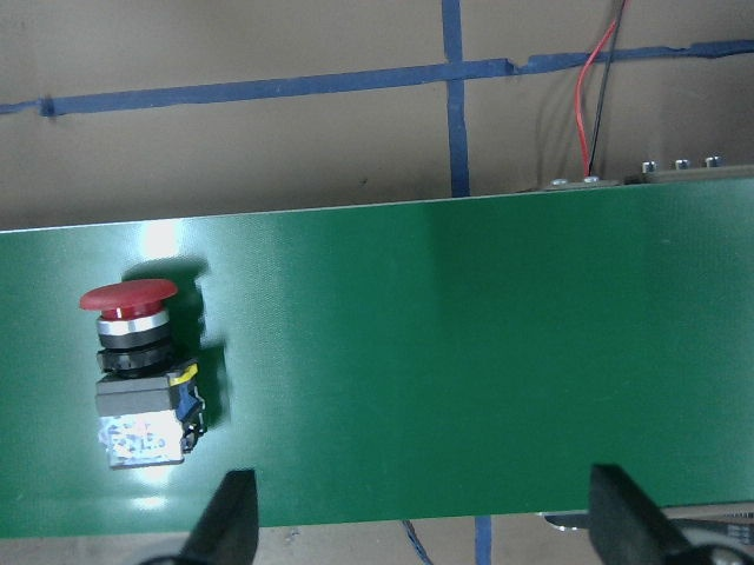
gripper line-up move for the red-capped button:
5 in to the left, 2 in up
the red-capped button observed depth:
9 in
